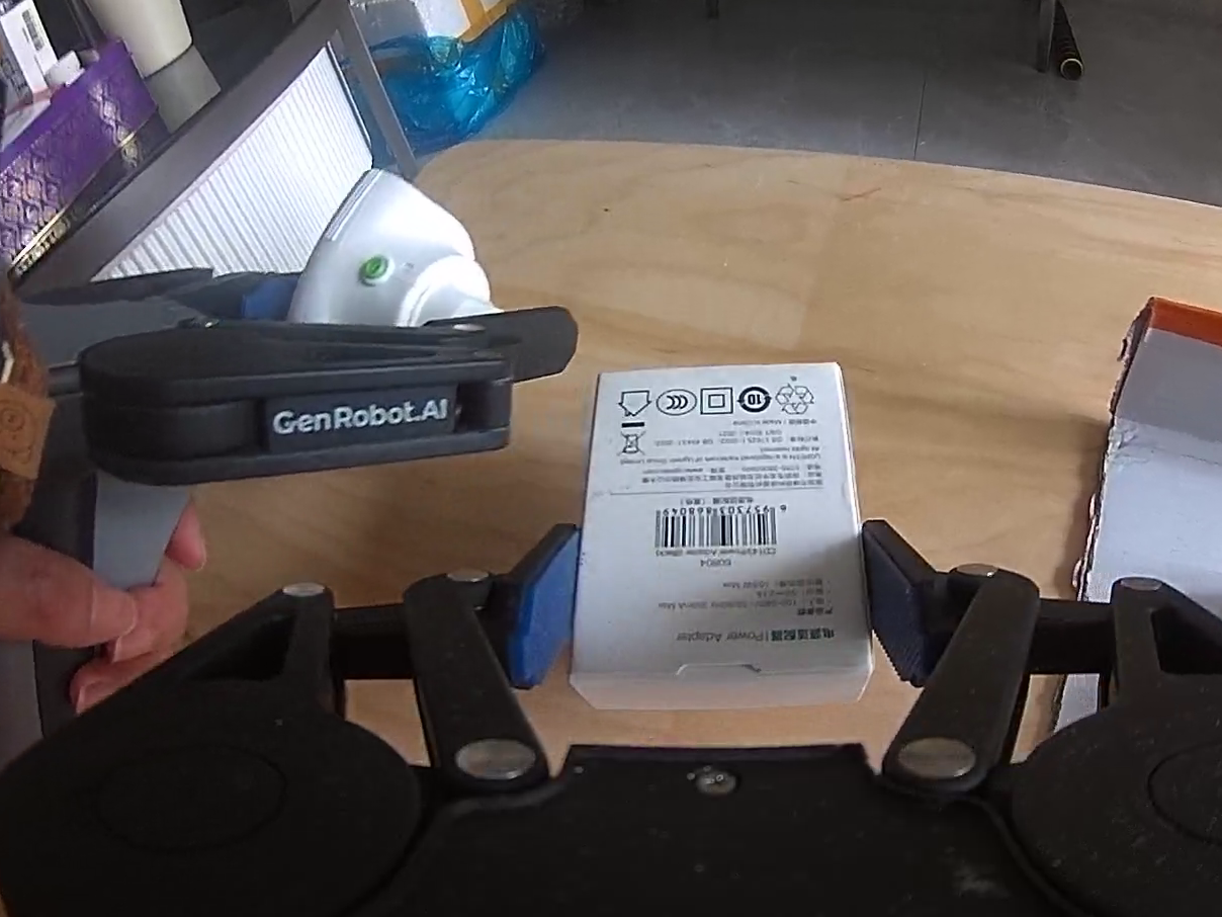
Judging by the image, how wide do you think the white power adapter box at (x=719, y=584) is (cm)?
4.8 centimetres

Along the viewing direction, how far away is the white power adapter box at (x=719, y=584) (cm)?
12.2 centimetres

